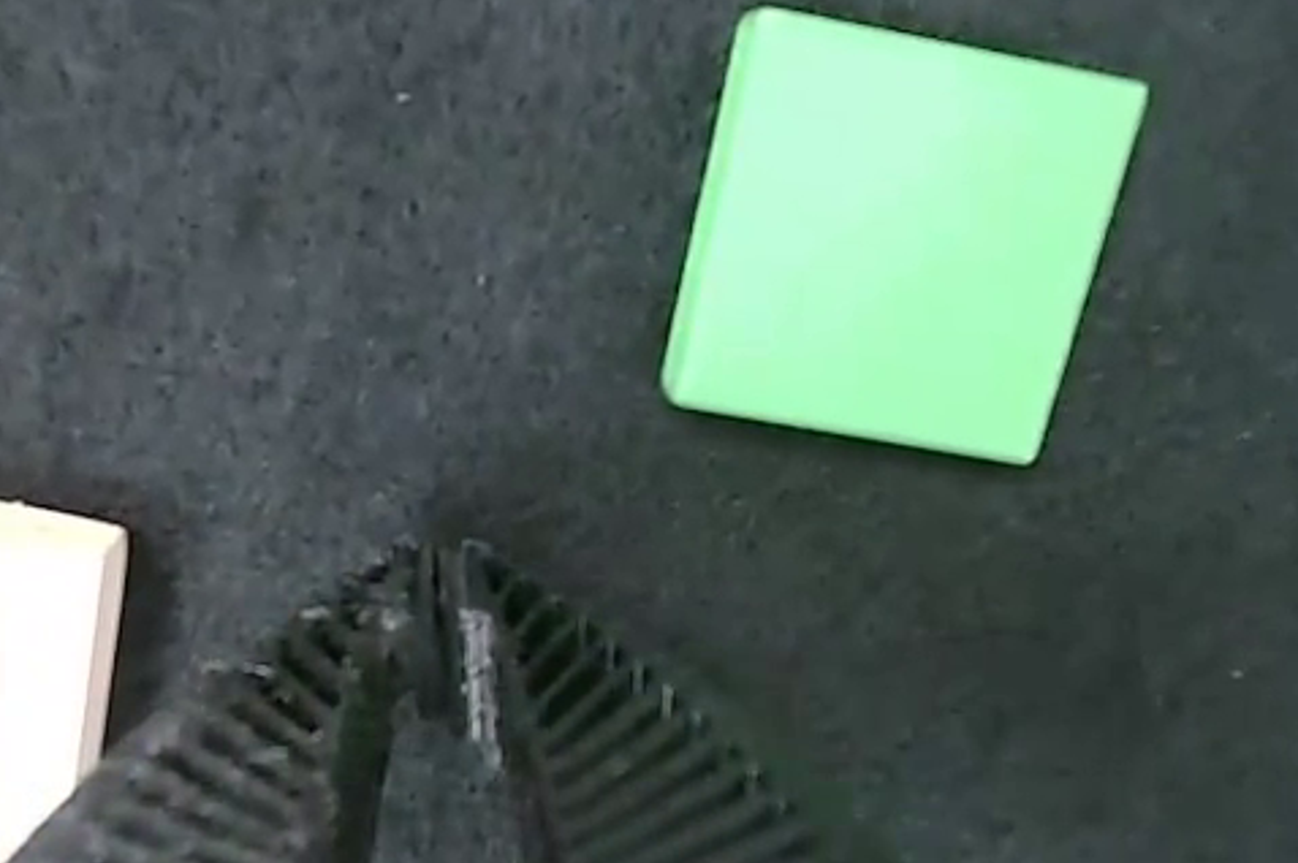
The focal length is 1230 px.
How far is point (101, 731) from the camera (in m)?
0.127
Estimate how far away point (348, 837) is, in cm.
9.6
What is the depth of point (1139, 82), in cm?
10.9
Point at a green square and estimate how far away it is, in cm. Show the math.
Pixel: (902, 232)
Edges: (862, 437), (944, 41)
Span in pixels = sqrt((944 - 862)^2 + (437 - 41)^2) = 404 px
Actual span: about 3.6 cm
Distance from the camera = focal length * actual span / span in pixels = 1230 * 3.6 / 404 = 11.0 cm
